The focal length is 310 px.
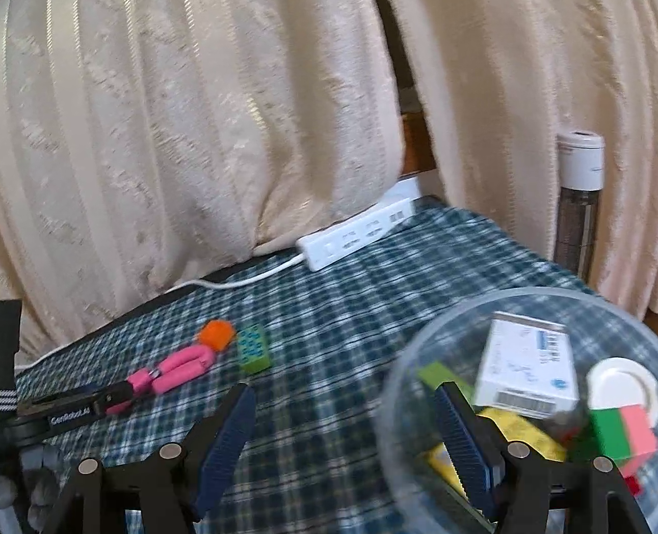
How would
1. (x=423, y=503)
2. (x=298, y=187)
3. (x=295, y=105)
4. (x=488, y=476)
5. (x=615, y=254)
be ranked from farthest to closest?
1. (x=615, y=254)
2. (x=298, y=187)
3. (x=295, y=105)
4. (x=423, y=503)
5. (x=488, y=476)

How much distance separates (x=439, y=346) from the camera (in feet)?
0.743

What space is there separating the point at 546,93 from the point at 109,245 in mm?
744

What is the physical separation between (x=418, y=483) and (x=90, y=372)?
51.3 centimetres

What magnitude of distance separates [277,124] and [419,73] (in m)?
0.239

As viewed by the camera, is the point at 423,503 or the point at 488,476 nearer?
the point at 488,476

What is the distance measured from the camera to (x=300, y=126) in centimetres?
45.6

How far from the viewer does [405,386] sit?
19.5cm

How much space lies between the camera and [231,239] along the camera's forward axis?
18.04 inches

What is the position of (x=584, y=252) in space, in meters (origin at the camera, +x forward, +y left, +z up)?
(0.502, -0.533, 0.050)

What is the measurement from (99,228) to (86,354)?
0.235 metres

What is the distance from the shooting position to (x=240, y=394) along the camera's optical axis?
98 mm

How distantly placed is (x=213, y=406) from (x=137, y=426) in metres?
0.106

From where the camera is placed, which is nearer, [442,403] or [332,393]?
[442,403]

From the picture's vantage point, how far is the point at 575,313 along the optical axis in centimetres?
21.6

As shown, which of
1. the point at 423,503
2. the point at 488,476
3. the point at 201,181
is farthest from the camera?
the point at 201,181

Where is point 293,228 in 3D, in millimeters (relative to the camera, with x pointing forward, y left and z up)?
(471, 53, 59)

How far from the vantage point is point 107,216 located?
1.450 feet

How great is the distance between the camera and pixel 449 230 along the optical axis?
1.395 feet

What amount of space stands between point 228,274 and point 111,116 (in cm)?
34.5

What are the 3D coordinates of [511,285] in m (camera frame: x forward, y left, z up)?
(0.287, -0.189, -0.015)

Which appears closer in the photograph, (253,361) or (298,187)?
(253,361)

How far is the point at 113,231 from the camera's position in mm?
454
